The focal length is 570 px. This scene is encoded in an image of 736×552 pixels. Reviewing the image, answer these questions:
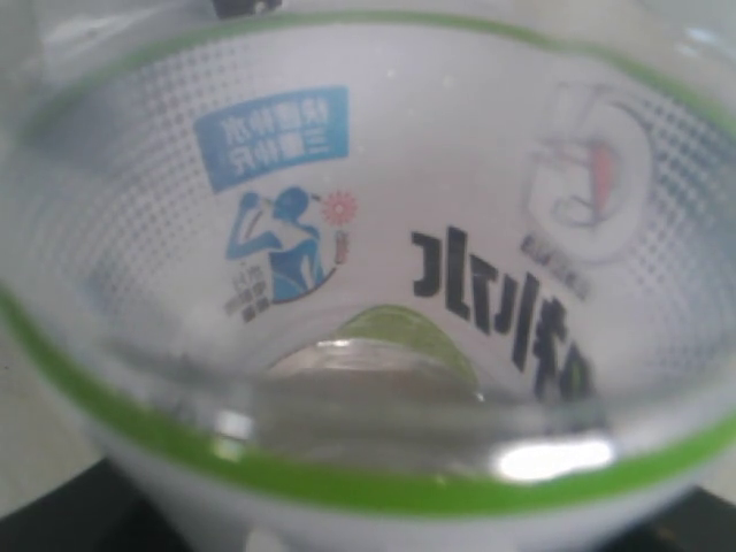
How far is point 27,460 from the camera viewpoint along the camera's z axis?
0.16 m

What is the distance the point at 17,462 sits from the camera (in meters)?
0.16

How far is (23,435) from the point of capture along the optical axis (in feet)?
0.53

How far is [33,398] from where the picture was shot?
0.17 m
